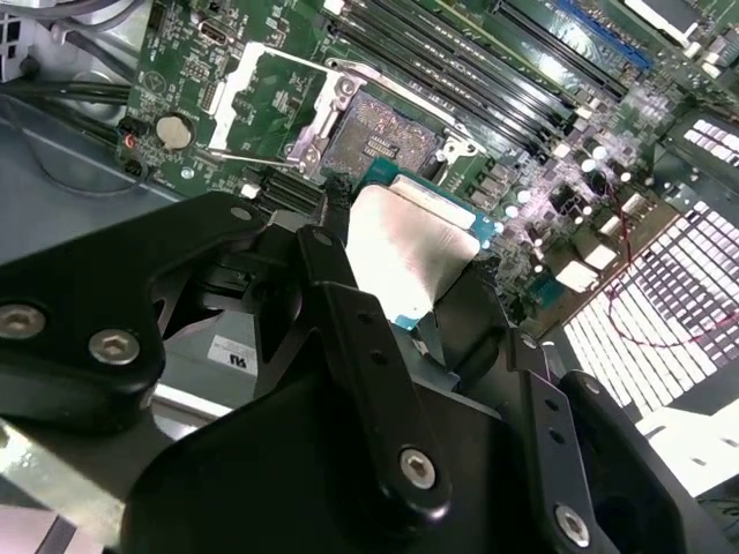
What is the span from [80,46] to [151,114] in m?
0.05

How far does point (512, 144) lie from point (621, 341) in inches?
5.20

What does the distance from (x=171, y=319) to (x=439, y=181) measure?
21.4 cm

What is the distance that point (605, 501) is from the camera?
0.09 m

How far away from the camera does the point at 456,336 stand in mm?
141

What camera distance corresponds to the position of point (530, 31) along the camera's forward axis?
237 mm

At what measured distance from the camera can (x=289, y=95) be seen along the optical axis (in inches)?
10.32

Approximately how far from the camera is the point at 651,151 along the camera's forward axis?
0.28 metres

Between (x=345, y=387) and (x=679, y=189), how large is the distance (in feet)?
0.90

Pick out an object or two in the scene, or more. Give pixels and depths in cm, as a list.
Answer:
- chip [410, 247]: 14.6 cm
- socket [381, 128]: 26.8 cm

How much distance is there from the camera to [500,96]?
25.8cm

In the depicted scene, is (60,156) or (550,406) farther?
(60,156)

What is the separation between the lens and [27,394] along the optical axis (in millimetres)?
55

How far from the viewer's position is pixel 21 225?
0.22m

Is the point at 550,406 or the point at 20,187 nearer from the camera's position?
the point at 550,406

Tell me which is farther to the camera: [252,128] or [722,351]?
[252,128]

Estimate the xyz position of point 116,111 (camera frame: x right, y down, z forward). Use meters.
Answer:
(-0.159, -0.103, 0.286)

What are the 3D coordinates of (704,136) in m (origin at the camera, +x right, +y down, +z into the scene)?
(0.186, -0.076, 0.249)
